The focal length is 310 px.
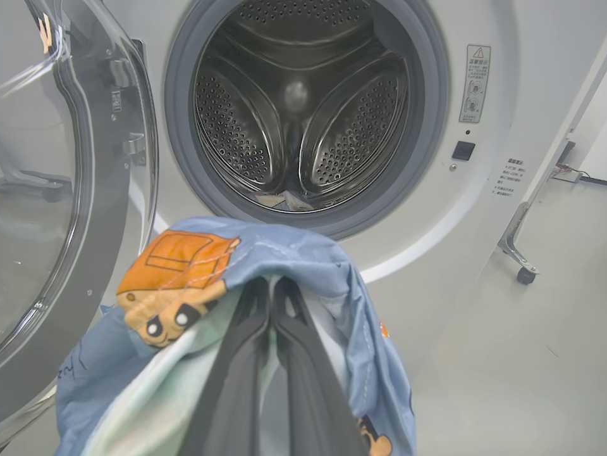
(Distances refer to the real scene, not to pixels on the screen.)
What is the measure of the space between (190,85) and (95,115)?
11.6 cm

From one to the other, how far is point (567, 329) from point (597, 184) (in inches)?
94.92

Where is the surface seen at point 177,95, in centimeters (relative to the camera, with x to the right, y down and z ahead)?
(-14.1, -14.8, 32.8)

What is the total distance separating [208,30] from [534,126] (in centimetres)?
36.6

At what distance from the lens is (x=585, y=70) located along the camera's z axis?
336mm

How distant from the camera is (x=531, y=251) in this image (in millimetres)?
1318

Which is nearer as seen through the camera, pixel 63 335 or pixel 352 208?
pixel 63 335

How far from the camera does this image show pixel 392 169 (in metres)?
0.414

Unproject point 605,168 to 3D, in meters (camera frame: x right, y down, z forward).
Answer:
(2.428, -0.484, 2.690)

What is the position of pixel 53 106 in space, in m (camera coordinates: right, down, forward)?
(-0.190, -0.092, 0.208)

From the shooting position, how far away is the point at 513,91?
347 millimetres

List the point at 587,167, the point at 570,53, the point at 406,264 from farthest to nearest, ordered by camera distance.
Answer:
the point at 587,167
the point at 406,264
the point at 570,53

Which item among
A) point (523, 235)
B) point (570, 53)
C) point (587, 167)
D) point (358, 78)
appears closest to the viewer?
point (570, 53)

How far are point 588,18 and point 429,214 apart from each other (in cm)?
24.8

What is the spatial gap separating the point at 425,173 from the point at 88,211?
376mm

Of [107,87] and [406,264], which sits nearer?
[107,87]

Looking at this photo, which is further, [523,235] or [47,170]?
[523,235]

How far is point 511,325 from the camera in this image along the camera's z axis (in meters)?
0.889

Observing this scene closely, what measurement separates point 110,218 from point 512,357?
0.892 meters

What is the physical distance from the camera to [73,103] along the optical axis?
8.70 inches

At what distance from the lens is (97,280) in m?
0.266

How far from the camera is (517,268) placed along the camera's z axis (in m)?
1.179

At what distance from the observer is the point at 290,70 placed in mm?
583
